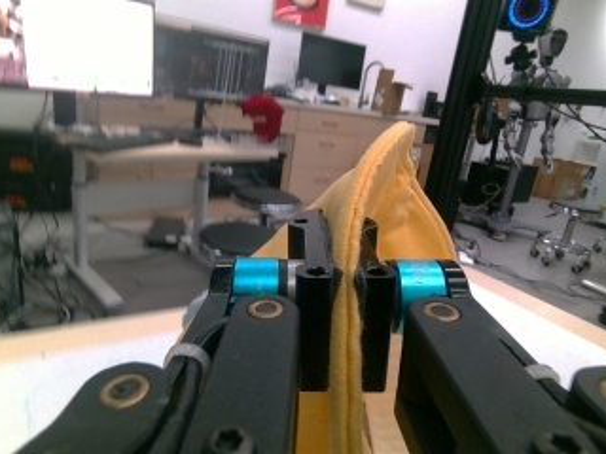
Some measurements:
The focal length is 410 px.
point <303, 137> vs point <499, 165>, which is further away point <499, 165>
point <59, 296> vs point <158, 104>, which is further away point <158, 104>
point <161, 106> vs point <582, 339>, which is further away point <161, 106>
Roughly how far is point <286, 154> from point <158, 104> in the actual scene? 0.98 meters
